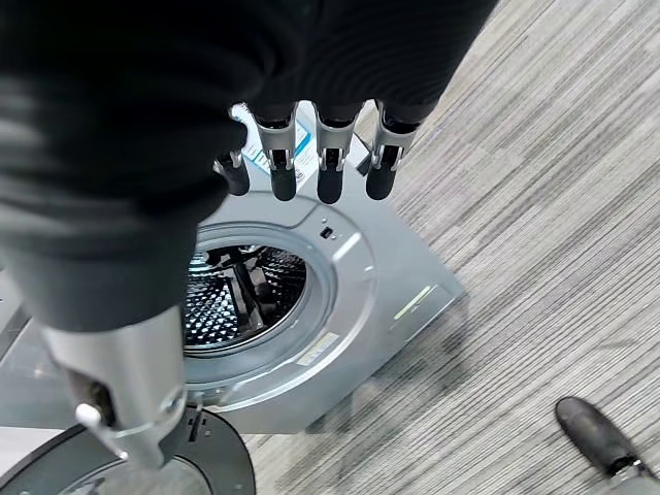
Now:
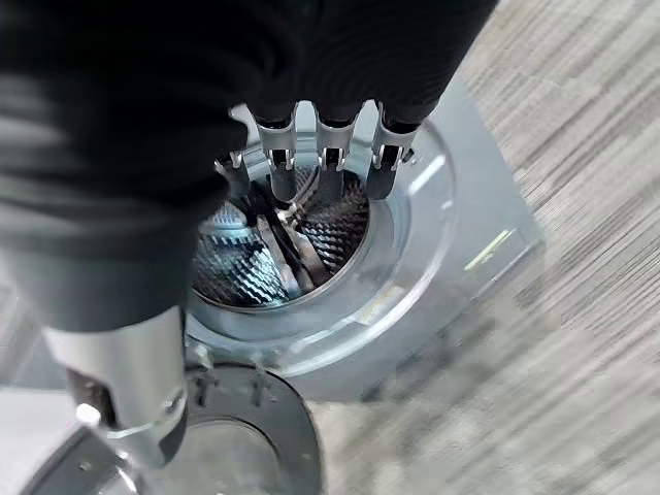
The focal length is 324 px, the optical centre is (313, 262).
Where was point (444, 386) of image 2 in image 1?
[379, 421]
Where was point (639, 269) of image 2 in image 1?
[542, 326]
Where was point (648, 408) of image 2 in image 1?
[543, 454]
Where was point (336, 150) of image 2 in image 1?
on the gripper
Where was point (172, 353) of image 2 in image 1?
on the gripper
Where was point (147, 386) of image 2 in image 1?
on the gripper
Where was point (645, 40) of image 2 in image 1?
[565, 119]
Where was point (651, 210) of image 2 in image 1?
[555, 274]
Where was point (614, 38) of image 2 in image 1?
[539, 115]
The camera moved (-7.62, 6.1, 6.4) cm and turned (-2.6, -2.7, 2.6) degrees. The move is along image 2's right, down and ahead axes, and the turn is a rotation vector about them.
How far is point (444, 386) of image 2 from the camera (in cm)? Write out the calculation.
Same point in image 1: (379, 421)
Lens distortion: small
Corrected for the turn = (379, 421) rotated by (2.6, 2.7, -2.6) degrees = (400, 401)
Parallax in x = 400 − 444 = -44 px
Pixels from centre = 400 − 313 = 87 px
Depth = (focal length × move right − pixels from centre × move ahead) / parallax = (324 × (-7.62) − 87 × 6.4) / (-44) = (-2468.88 − 556.8) / (-44) = -3025.68 / (-44) = 68.8 cm
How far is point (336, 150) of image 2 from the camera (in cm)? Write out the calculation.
Same point in image 1: it moves with the camera, so can't triangulate
Estimated depth ≈ 16.0 cm
